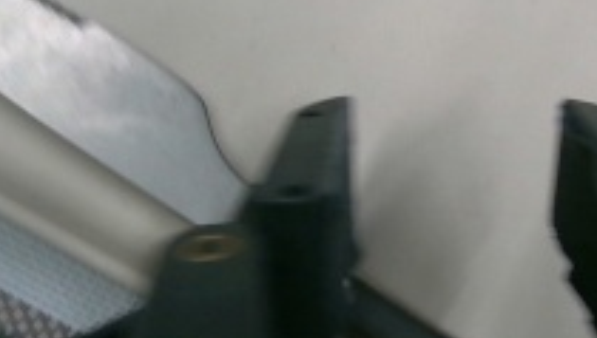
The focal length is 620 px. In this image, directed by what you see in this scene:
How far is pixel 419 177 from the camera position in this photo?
122 millimetres

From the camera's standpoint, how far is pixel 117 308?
0.383ft

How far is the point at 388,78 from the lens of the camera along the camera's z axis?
0.125m

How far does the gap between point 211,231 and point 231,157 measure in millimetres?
44

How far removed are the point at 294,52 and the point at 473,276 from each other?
0.057 meters

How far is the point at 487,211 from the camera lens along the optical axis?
122 millimetres

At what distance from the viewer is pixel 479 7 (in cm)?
13.0

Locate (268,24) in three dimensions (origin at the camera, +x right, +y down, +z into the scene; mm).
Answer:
(-5, -29, 125)

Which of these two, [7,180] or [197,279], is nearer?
[197,279]

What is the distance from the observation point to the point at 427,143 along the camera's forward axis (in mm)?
123

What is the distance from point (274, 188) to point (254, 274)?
0.041ft

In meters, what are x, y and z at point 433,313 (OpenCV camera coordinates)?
(0.026, 0.028, 0.117)

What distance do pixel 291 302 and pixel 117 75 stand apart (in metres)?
0.063

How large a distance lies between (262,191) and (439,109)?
0.194ft

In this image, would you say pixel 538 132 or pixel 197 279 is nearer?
pixel 197 279

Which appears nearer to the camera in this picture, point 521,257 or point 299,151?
point 299,151

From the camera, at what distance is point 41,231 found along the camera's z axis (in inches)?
4.50

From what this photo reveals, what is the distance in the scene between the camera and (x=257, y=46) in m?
0.124

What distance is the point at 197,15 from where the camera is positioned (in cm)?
12.4

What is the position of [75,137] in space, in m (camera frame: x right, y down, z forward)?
(-0.039, -0.006, 0.119)

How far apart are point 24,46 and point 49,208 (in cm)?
3.0
